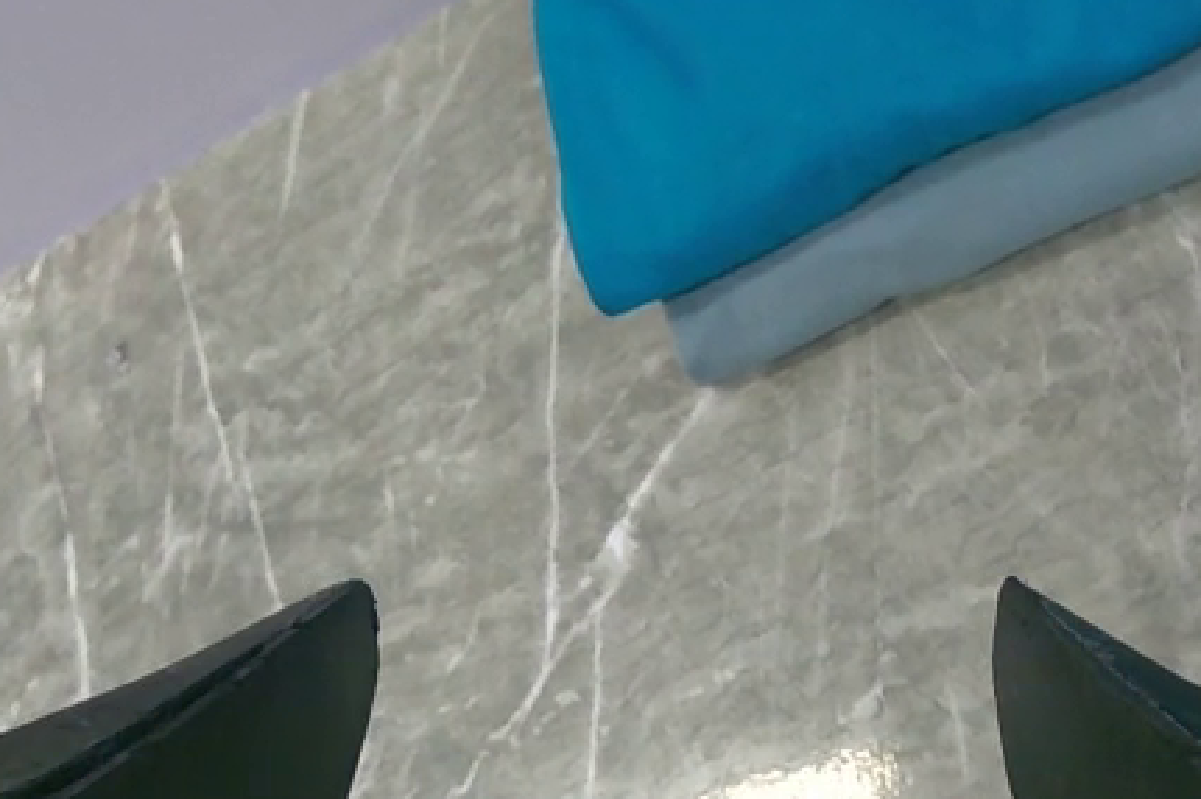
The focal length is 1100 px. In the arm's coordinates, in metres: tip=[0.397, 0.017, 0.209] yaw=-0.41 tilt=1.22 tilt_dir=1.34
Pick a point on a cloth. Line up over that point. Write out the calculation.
Cloth: at (791, 6)
Where the gripper would land: (988, 725)
Gap right in the image ≈ -0.028 m
Gap up in the image ≈ 0.203 m
Image right, in the arm's axes = (cos(yaw), sin(yaw)) = (cos(-0.41), sin(-0.41)) = (0.917, -0.399)
Image up, in the arm's axes = (-sin(yaw), cos(yaw)) = (0.399, 0.917)
Move = gap right × image right + gap up × image up = -0.028 × (0.917, -0.399) + 0.203 × (0.399, 0.917) = (0.055, 0.197) m
Target = tip + move = (0.397, 0.017) + (0.055, 0.197) = (0.452, 0.214) m
Distance to move = √(0.055² + 0.197²) = 0.205 m
Lined up to begin with (within 0.02 m)? 0.205 ≥ 0.02, so no
